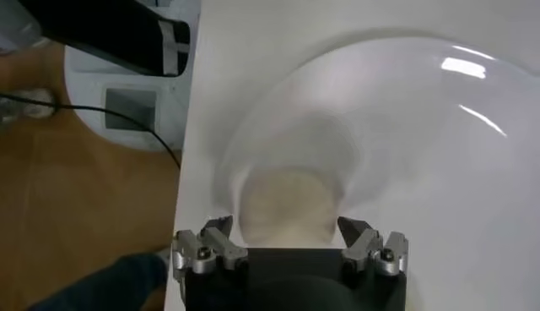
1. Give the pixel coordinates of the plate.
(405, 127)
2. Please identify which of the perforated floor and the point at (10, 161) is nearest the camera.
Not in the image
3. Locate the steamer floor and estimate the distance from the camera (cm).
No steamer floor in this image
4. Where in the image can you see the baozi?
(287, 203)
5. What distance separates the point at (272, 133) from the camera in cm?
24.5
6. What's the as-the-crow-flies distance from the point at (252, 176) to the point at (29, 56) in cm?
149.3
